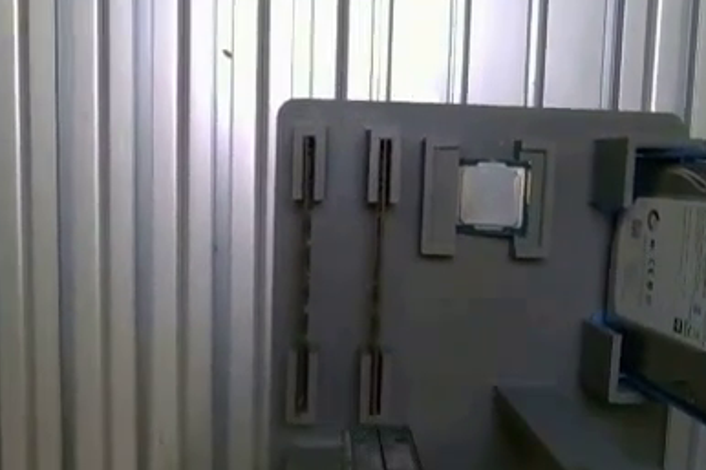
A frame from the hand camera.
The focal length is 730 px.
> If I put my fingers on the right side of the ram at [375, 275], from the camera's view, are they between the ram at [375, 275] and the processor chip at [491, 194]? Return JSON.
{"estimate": "yes"}
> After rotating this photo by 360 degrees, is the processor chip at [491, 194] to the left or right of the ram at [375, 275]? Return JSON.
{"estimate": "right"}
